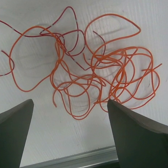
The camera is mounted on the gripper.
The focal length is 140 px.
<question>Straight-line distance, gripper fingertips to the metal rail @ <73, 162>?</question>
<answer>8.1 inches.</answer>
